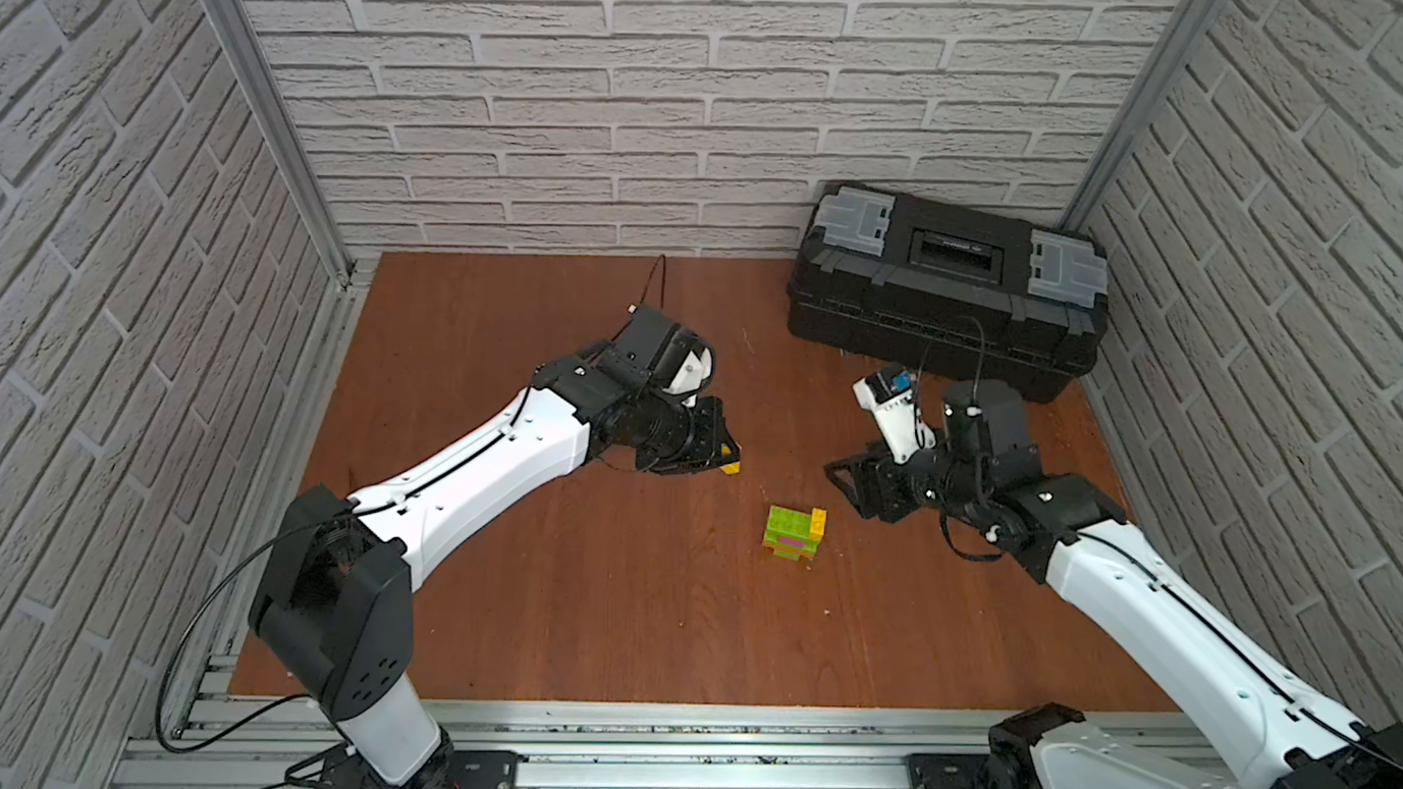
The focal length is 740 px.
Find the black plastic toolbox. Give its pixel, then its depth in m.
(874, 269), 0.998 m
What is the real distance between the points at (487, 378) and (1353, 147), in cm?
102.7
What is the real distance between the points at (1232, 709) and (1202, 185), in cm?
71.0
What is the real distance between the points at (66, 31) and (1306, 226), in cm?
122.6
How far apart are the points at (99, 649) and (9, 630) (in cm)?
12.2
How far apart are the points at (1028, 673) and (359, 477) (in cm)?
85.6
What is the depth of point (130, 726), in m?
0.785
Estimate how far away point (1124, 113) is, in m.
1.021
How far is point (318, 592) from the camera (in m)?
0.483
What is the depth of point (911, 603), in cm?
88.8
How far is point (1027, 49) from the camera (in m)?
0.971
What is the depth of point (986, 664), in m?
0.844
